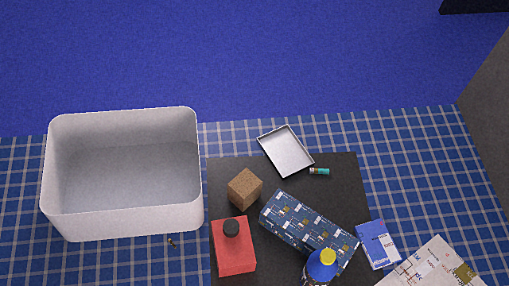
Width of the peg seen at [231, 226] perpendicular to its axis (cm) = 4
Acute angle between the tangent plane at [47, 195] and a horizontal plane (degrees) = 90
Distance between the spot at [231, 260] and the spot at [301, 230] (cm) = 17
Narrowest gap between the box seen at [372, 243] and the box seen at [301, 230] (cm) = 2
